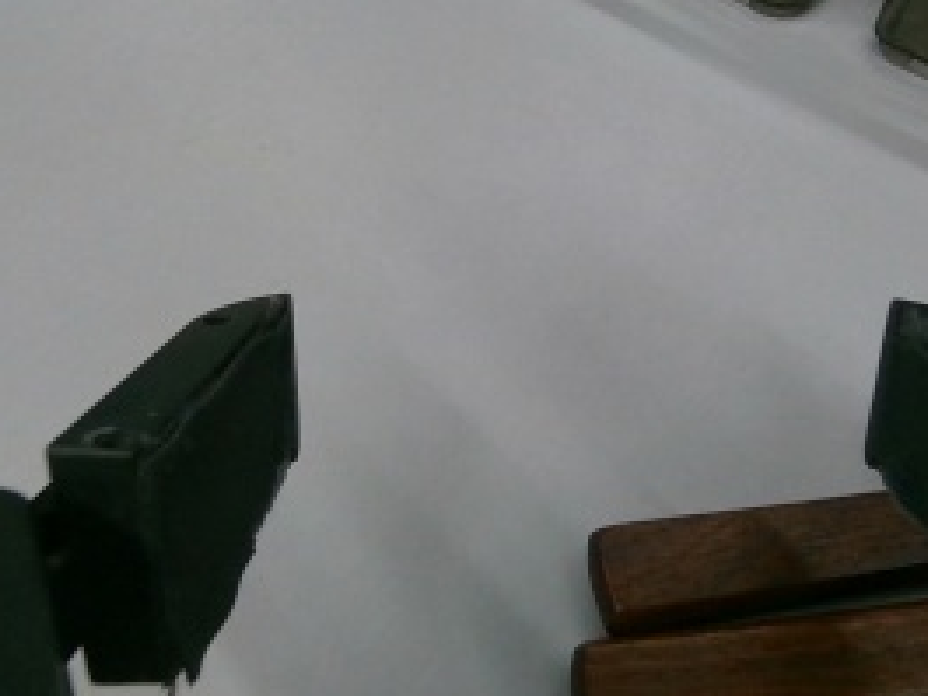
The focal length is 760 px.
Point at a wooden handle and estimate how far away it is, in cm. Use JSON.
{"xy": [716, 568], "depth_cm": 11.6}
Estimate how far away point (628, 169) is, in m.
0.185
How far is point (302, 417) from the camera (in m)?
0.149
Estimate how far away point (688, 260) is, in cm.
16.6
